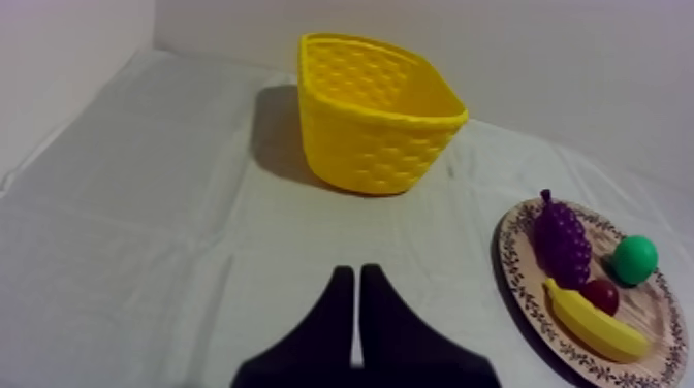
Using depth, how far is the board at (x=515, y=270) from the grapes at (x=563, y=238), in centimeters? Around 7.5 centimeters.
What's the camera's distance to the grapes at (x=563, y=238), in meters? Around 0.415 meters.
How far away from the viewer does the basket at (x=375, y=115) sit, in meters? Around 0.375 meters.
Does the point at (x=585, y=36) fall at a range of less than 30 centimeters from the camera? No.
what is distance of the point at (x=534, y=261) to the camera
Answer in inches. Around 16.9 inches.
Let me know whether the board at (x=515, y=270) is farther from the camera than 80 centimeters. No.
